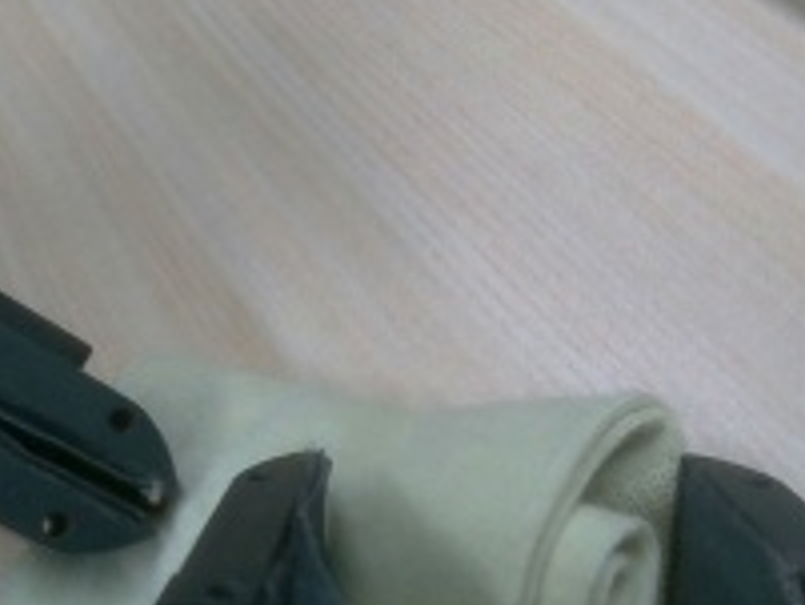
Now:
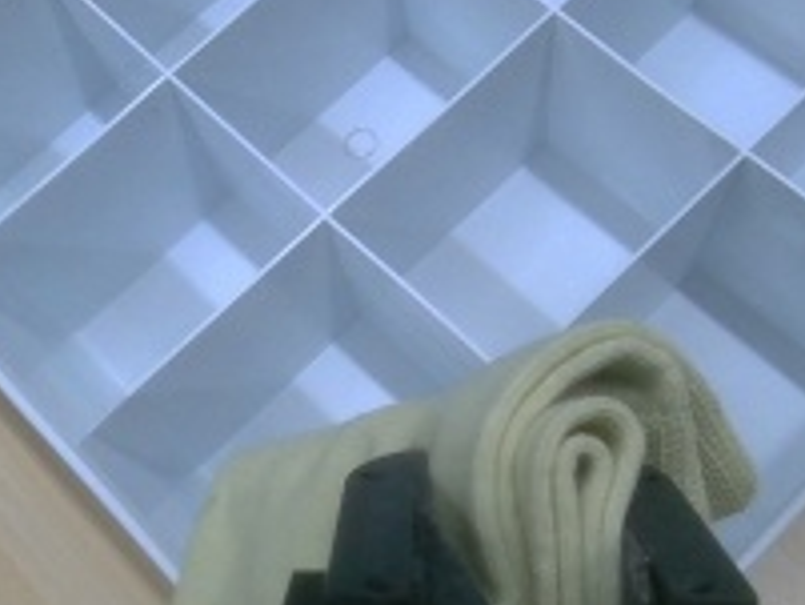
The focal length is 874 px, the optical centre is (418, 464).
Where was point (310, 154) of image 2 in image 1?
out of view
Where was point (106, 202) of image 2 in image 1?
out of view
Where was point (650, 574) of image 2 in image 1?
on the gripper
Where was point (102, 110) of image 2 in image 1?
out of view
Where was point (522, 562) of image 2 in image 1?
moved
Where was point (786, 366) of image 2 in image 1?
out of view
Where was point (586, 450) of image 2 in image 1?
moved
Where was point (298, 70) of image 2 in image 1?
out of view
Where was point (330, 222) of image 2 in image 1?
out of view
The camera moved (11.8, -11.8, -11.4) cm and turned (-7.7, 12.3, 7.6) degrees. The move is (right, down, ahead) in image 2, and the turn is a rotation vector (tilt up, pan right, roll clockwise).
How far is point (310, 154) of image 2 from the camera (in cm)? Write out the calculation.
Match in image 1: out of view, so can't triangulate
Estimated depth ≈ 27.9 cm
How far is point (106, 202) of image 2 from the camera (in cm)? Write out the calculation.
Match in image 1: out of view, so can't triangulate
Estimated depth ≈ 24.2 cm
